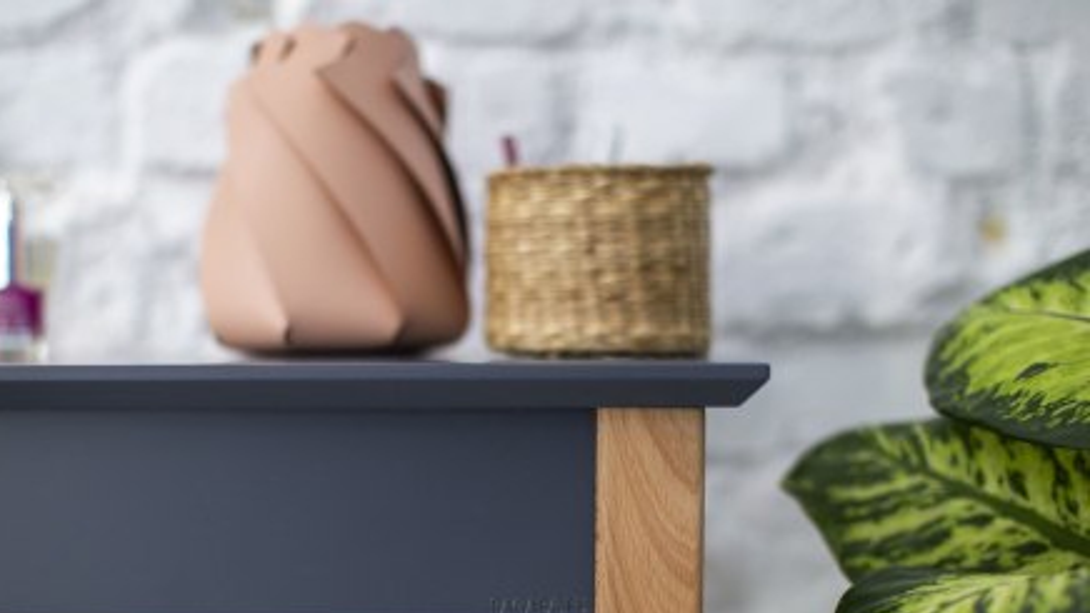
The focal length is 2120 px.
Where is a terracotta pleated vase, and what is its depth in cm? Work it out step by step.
Location: (336, 201)
Opposite edges: (333, 351), (336, 28)
Size in pixels = √((336 - 333)² + (351 - 28)²) = 323 px
Actual size ≈ 13.5 cm
Distance = focal length · actual size / size in pixels = 2120 · 13.5 / 323 = 88.6 cm
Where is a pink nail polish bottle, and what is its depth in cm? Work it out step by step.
Location: (6, 293)
Opposite edges: (3, 183), (11, 361)
Size in pixels = √((11 - 3)² + (361 - 183)²) = 178 px
Actual size ≈ 7.6 cm
Distance = focal length · actual size / size in pixels = 2120 · 7.6 / 178 = 90.5 cm
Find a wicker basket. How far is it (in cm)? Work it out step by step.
Location: (598, 261)
Opposite edges: (486, 266), (708, 256)
Size in pixels = √((708 - 486)² + (266 - 256)²) = 222 px
Actual size ≈ 9.1 cm
Distance = focal length · actual size / size in pixels = 2120 · 9.1 / 222 = 86.9 cm
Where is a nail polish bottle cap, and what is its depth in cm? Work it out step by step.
Location: (3, 238)
Opposite edges: (3, 183), (6, 286)
Size in pixels = √((6 - 3)² + (286 - 183)²) = 103 px
Actual size ≈ 4.4 cm
Distance = focal length · actual size / size in pixels = 2120 · 4.4 / 103 = 90.6 cm
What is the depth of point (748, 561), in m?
1.054
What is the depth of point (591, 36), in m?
1.040
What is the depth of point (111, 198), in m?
1.051
